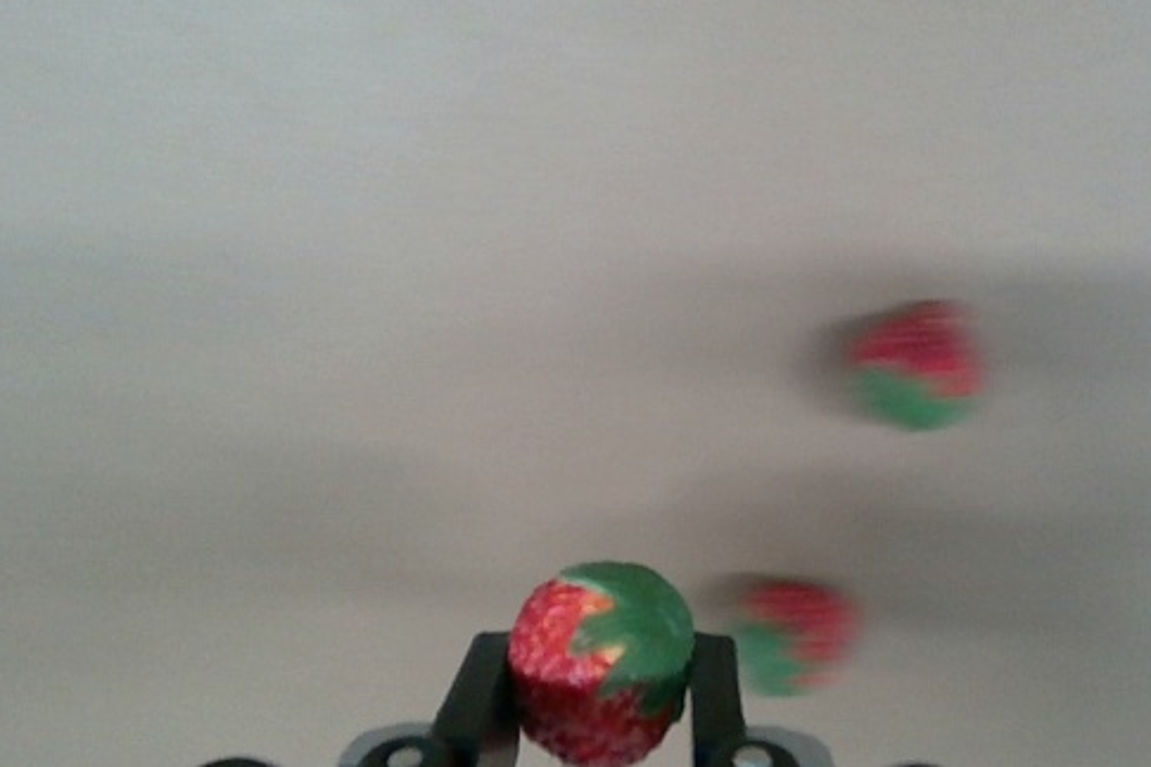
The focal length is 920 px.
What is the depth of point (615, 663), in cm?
14.4
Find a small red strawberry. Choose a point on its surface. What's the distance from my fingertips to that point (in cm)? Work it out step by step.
Where the fingertips would meet: at (607, 689), depth ~ 16.4 cm
Small red strawberry: at (796, 625), depth ~ 25.8 cm
Forward = object depth - fingertip depth = 25.8 - 16.4 = 9.4 cm
Right of the fingertips ~ 4.7 cm
Down from the fingertips ~ 1.6 cm
Distance = sqrt(forward**2 + right**2 + down**2) = sqrt(9.4**2 + 4.7**2 + 1.6**2) = 10.6 cm
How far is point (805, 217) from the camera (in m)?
0.258
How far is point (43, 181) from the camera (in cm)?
26.6
